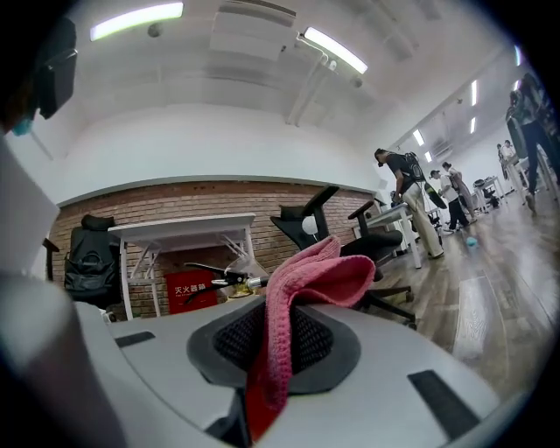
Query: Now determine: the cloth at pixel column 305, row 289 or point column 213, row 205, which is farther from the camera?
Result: point column 213, row 205
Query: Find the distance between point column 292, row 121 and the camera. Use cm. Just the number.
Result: 200.0
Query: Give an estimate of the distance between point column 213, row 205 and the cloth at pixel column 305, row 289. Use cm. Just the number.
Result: 134.8
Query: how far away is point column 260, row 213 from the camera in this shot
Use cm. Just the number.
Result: 137.8
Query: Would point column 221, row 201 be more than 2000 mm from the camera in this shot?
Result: no
